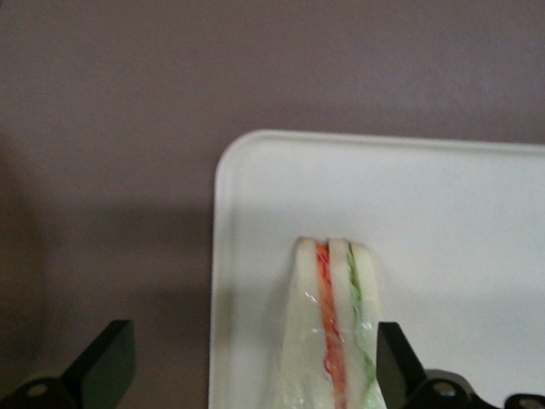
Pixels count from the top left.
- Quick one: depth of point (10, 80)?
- 289 millimetres.
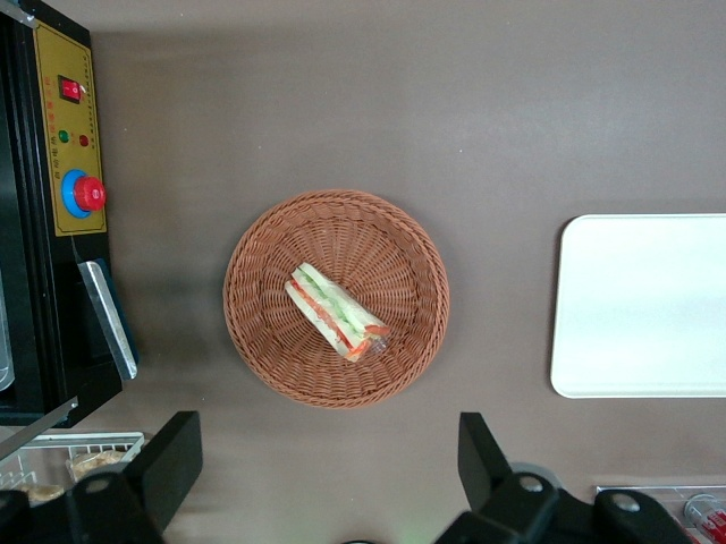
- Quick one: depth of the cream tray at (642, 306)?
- 614 millimetres.
